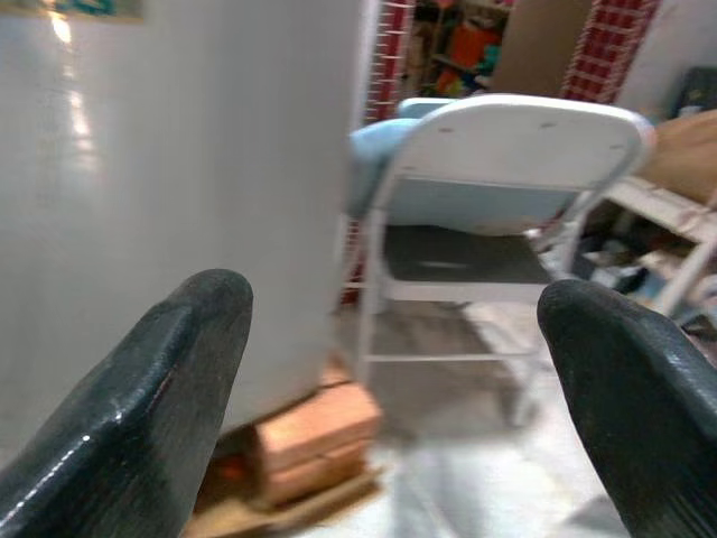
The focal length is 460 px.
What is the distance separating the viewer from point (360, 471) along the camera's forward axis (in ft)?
2.810

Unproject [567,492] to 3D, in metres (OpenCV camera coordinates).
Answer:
(0.429, 0.466, 0.921)

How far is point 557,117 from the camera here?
2.184 feet

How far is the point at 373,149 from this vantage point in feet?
2.469

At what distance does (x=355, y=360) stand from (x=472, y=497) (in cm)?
35.1

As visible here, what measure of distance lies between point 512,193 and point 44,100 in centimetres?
71.1

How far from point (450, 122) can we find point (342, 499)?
0.682 metres

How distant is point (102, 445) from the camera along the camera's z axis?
55 mm

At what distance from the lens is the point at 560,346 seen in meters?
0.095

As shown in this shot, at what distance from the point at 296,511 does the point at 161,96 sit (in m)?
0.694

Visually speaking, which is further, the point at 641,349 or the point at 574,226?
the point at 574,226

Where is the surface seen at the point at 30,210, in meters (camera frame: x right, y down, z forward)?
(-0.298, -0.050, 0.411)

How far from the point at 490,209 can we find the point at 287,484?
2.051 ft

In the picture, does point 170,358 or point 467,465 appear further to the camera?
point 467,465

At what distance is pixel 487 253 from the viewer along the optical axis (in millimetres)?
914

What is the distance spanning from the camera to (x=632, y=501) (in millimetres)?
73

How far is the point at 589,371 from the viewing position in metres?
0.084

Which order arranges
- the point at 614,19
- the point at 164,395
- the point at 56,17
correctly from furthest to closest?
the point at 614,19
the point at 56,17
the point at 164,395

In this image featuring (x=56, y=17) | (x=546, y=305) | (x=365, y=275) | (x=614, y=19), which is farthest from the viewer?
(x=614, y=19)

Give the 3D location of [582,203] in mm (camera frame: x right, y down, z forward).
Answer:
(434, -119, 871)

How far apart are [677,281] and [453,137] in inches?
44.51

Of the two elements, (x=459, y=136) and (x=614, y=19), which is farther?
(x=614, y=19)

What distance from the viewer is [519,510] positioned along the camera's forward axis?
0.878 metres
